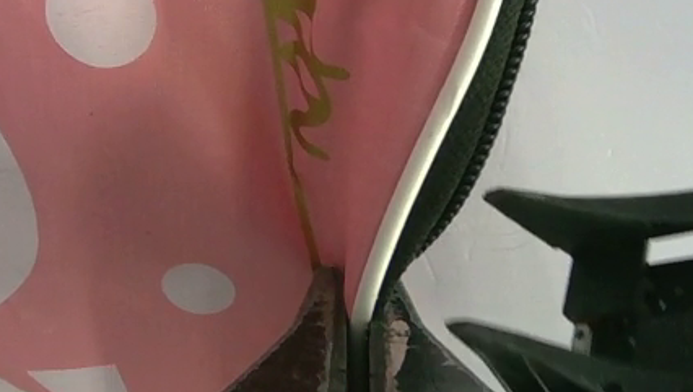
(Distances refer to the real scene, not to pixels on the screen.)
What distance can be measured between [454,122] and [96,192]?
106 mm

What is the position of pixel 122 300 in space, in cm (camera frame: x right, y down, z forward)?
(-5.9, 2.8, 18.9)

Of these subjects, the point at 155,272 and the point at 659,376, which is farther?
the point at 659,376

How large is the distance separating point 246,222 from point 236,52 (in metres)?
0.04

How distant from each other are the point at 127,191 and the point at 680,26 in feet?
2.15

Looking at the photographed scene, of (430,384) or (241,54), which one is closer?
(430,384)

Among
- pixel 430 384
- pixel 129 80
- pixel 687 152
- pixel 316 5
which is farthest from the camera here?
pixel 687 152

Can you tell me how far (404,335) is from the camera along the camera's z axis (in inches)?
3.94

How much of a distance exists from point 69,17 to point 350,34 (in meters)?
0.07

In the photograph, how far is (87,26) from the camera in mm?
161

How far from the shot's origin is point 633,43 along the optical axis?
0.70 metres

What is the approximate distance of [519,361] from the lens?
0.34m

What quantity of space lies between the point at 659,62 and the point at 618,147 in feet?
0.32

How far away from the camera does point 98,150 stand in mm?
174

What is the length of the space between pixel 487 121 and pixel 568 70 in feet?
2.15

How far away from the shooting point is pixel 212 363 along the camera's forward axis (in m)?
0.19

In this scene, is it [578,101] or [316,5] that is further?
[578,101]

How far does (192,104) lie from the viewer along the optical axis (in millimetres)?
166

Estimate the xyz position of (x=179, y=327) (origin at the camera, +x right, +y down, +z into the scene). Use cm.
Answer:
(-4.4, 3.5, 18.8)

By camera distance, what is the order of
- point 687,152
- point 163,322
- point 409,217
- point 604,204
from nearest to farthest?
point 409,217, point 163,322, point 604,204, point 687,152

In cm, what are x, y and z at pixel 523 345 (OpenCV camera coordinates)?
(8.5, 7.2, 33.6)

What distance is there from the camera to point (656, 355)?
34.5 centimetres

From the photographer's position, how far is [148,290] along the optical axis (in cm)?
18.6
